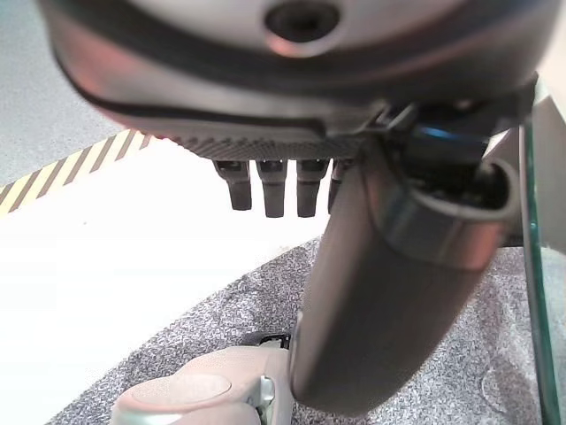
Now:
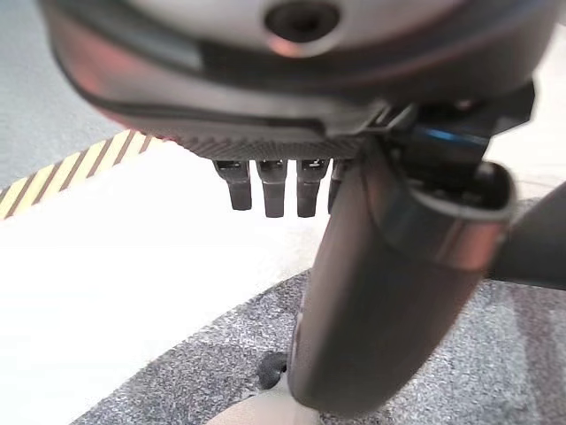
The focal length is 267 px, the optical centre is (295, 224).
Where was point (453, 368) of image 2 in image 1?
hidden
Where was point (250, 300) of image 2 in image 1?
[229, 286]
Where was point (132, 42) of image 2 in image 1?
on the gripper
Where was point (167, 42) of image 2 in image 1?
on the gripper
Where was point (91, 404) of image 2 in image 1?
[73, 397]
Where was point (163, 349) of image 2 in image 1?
[146, 338]
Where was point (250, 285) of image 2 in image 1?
[228, 272]
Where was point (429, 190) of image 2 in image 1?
on the gripper
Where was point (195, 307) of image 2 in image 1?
[176, 296]
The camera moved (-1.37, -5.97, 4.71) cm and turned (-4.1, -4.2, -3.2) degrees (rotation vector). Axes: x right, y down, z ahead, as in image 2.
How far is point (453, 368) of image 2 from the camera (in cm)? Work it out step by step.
Same point in image 1: hidden, so can't triangulate
Depth by eye ≈ 42.6 cm
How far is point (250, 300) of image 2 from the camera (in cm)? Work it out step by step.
Same point in image 1: (229, 286)
Lens distortion: small
With the camera's turn undone = (229, 286) rotated by (4.1, 4.2, 3.2) degrees = (247, 262)
Disparity in y = 262 - 300 = -38 px
Pixels from centre = 262 - 224 = 38 px
Depth = (focal length · move down - pixels from centre · move ahead) / disparity = (267 · (-5.97) - 38 · 4.71) / (-38) = (-1593.99 - 178.98) / (-38) = -1772.97 / (-38) = 46.7 cm
